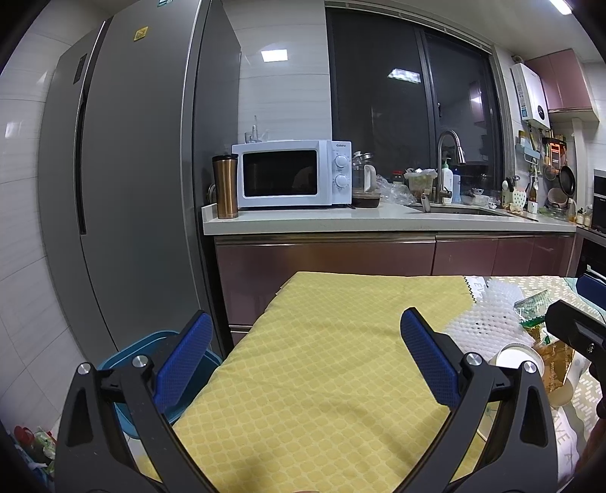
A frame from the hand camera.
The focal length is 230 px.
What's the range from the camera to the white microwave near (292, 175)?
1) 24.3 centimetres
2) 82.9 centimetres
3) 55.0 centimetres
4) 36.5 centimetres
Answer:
2
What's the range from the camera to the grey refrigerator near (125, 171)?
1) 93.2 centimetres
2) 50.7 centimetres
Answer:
2
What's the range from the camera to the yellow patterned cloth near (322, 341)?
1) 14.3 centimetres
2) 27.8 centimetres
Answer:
2
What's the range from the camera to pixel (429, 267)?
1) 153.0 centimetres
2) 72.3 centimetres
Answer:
2
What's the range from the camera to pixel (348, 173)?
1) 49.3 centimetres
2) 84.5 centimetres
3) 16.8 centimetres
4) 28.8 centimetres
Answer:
2
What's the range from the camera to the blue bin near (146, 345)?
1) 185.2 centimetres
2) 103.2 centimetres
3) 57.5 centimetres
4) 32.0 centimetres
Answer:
4
